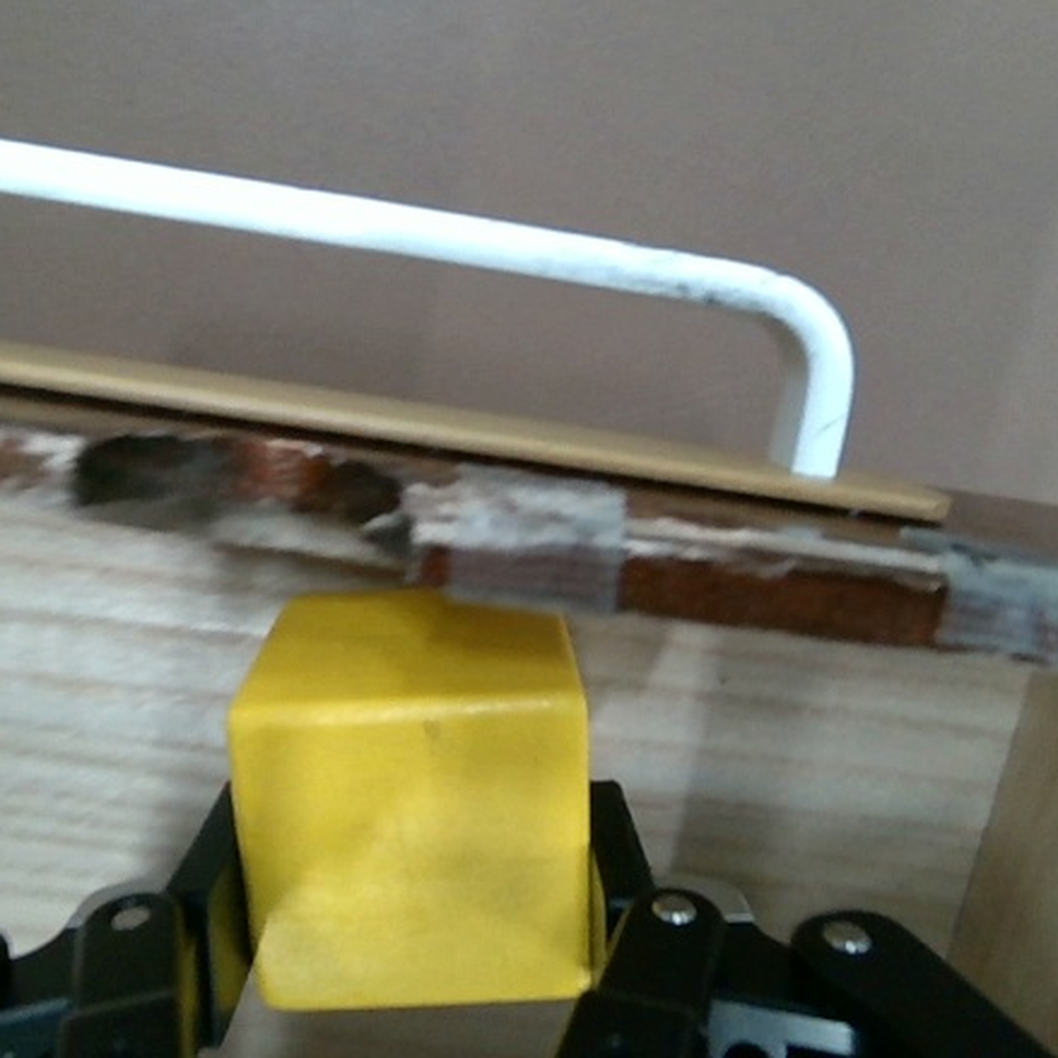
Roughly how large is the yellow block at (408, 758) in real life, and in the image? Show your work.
Actual size: about 6.1 cm
Endpoints: (402, 591), (418, 1003)
Size in pixels = sqrt((418 - 402)^2 + (1003 - 591)^2) = 412 px
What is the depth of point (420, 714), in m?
0.123
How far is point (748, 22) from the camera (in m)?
0.266
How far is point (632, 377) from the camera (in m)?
0.287
